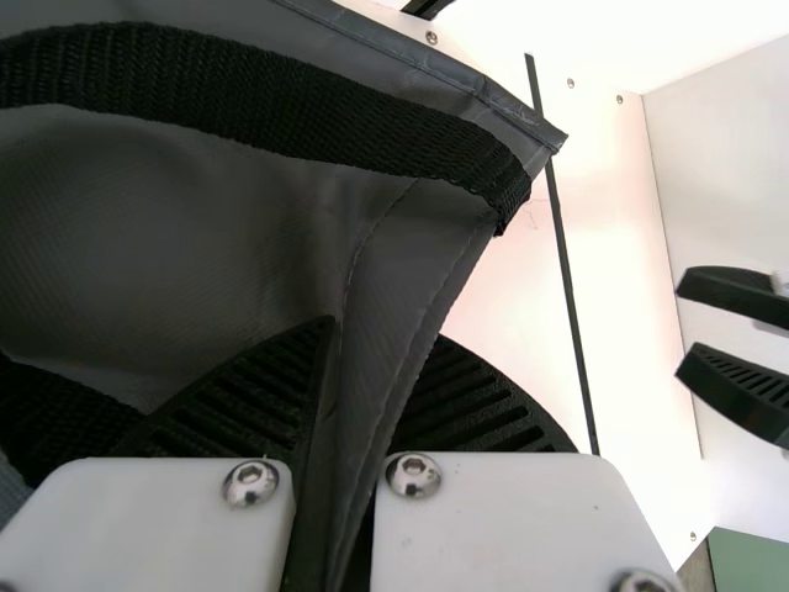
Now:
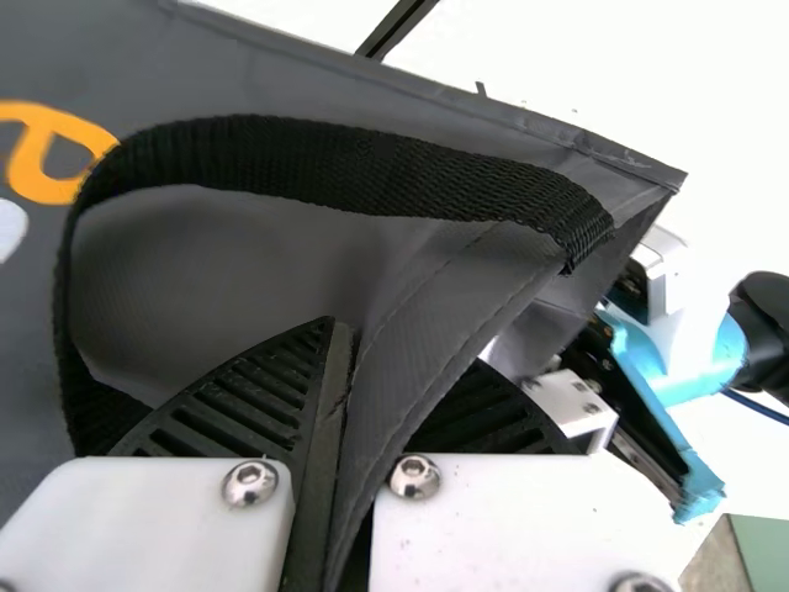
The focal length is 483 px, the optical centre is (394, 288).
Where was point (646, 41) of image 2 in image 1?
[712, 31]
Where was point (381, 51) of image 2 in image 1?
[434, 7]
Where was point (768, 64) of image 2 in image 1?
out of view
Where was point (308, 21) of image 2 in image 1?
out of view
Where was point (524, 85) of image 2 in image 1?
[574, 65]
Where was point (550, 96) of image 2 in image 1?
[598, 81]
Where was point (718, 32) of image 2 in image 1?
out of view
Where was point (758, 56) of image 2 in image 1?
out of view
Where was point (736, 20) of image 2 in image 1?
out of view
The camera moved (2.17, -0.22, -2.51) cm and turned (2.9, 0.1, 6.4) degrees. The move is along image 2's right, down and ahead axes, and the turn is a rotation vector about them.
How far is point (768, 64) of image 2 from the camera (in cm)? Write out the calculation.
Match in image 1: out of view, so can't triangulate
Estimated depth ≈ 63.1 cm
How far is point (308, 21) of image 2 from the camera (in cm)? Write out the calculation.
Match in image 1: out of view, so can't triangulate
Estimated depth ≈ 43.3 cm
